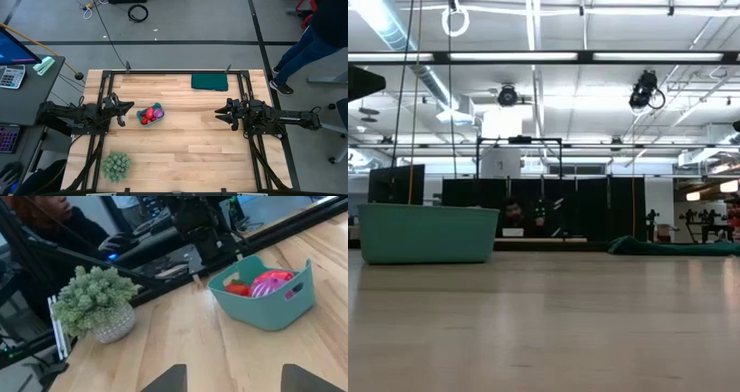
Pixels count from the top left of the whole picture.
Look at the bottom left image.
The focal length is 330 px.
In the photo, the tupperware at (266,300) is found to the right of the gripper.
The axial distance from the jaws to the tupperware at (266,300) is 28.1 centimetres.
